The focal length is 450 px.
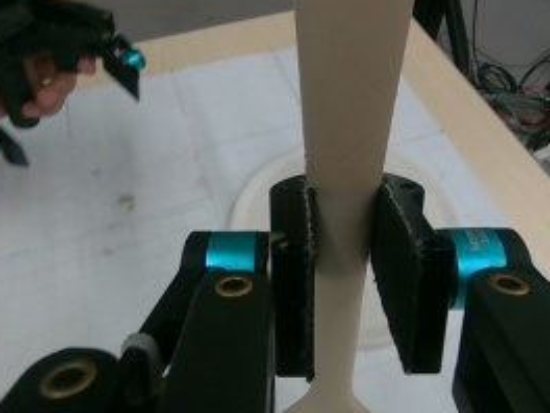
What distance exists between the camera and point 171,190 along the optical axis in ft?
1.465

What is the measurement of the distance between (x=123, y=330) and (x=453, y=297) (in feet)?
1.109

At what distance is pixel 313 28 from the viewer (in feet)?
0.229

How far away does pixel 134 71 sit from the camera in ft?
1.080

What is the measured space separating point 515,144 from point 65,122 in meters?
0.495

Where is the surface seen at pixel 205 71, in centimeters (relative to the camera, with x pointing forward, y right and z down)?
(54.5, -8.3, -16.2)

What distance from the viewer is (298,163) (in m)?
0.445

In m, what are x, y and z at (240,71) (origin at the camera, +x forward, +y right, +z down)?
(0.543, -0.041, -0.162)

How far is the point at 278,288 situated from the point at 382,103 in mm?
37

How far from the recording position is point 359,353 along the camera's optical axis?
0.350 m

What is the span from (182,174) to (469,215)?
0.925ft

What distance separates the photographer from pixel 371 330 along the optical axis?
13.68 inches

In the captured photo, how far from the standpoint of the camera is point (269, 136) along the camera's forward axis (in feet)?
1.583

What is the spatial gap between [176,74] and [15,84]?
218mm

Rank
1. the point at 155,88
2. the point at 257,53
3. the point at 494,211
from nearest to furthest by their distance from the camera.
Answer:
the point at 494,211, the point at 155,88, the point at 257,53

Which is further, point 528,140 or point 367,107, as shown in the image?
point 528,140

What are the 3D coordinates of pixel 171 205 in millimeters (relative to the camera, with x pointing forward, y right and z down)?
(437, -98, -1)

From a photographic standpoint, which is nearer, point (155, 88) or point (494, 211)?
point (494, 211)

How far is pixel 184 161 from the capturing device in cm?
46.8

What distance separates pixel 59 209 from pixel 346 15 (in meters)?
0.432

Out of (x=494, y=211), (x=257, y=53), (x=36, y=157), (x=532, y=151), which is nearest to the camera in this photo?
(x=494, y=211)

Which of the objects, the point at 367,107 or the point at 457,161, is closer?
the point at 367,107

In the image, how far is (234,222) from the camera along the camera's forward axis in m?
0.411
